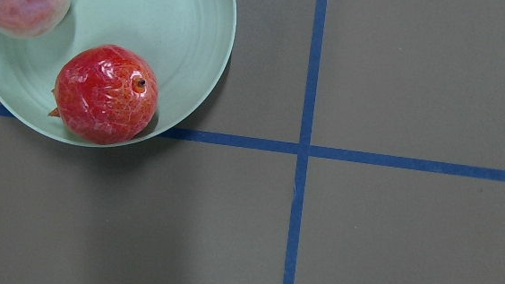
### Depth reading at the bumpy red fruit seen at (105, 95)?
roughly 307 mm

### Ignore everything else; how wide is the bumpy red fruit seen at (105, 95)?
roughly 78 mm

